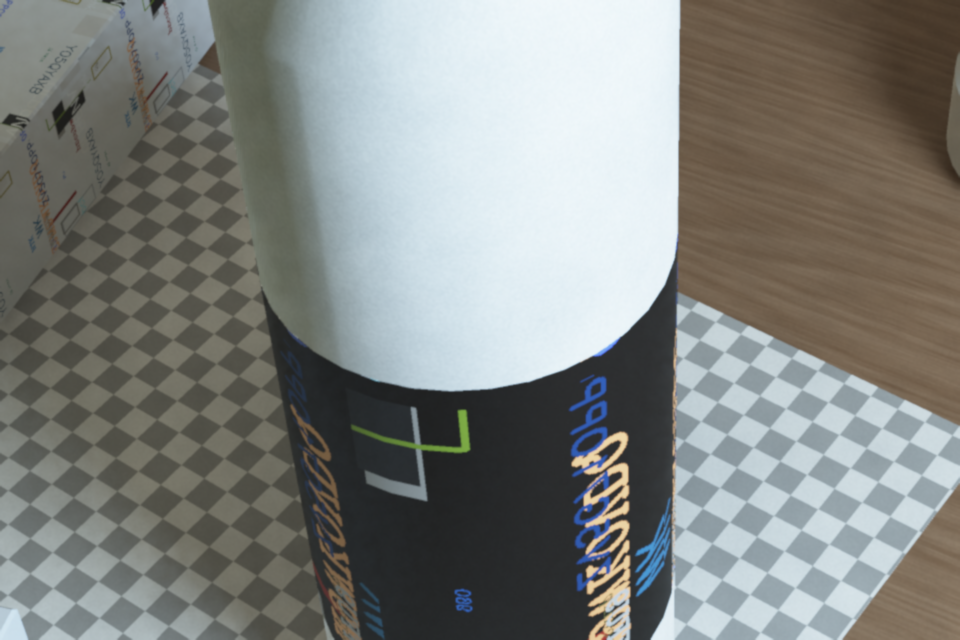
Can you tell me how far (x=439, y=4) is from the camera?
37.1 cm

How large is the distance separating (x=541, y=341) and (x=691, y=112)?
0.303 meters

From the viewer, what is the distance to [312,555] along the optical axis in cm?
52.0

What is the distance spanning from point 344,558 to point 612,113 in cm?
14.3

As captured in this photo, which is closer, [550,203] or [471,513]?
[550,203]

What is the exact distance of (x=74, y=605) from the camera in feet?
1.952

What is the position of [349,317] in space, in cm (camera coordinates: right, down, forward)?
(-2.5, 0.0, 42.5)

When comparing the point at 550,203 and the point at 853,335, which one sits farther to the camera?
the point at 853,335

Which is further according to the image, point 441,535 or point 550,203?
point 441,535

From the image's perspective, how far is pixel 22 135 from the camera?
25.68 inches

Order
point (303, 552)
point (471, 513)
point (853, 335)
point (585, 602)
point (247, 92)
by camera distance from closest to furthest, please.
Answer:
point (247, 92) → point (471, 513) → point (585, 602) → point (303, 552) → point (853, 335)

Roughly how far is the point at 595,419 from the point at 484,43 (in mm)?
104

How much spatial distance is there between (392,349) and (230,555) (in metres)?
0.193

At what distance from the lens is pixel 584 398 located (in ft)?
1.458

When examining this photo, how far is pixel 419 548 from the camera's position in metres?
0.473

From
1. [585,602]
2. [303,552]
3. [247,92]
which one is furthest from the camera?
[303,552]

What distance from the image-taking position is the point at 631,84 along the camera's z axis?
396 millimetres

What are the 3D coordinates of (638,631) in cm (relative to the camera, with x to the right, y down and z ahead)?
(3.7, 7.3, 51.9)

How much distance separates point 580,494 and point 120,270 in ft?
0.847

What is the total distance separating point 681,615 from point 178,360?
17.2cm

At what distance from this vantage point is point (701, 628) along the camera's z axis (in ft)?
1.897

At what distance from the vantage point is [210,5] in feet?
1.314

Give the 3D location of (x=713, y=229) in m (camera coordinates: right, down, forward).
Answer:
(0.071, -0.028, 0.679)
